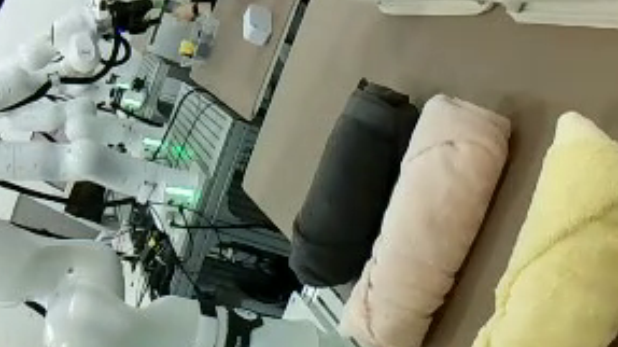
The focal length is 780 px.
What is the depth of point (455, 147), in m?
0.59
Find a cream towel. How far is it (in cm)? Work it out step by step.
Location: (457, 154)
Opposite edges: (386, 213), (471, 246)
Size in the image = √((471 - 386)² + (246 - 213)²) = 91 px
Actual size ≈ 7.2 cm
Distance from the camera = focal length · actual size / size in the image = 780 · 7.2 / 91 = 61.7 cm
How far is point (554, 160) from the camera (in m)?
0.46
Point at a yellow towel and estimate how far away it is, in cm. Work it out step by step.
Location: (591, 236)
Opposite edges: (498, 287), (614, 334)
Size in the image = √((614 - 498)² + (334 - 287)²) = 125 px
Actual size ≈ 7.5 cm
Distance from the camera = focal length · actual size / size in the image = 780 · 7.5 / 125 = 46.8 cm
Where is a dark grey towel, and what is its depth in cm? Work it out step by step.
Location: (336, 225)
Opposite edges: (313, 285), (390, 91)
Size in the image = √((390 - 313)² + (285 - 91)²) = 209 px
Actual size ≈ 20.9 cm
Distance from the camera = focal length · actual size / size in the image = 780 · 20.9 / 209 = 78.0 cm
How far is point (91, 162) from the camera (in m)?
2.25
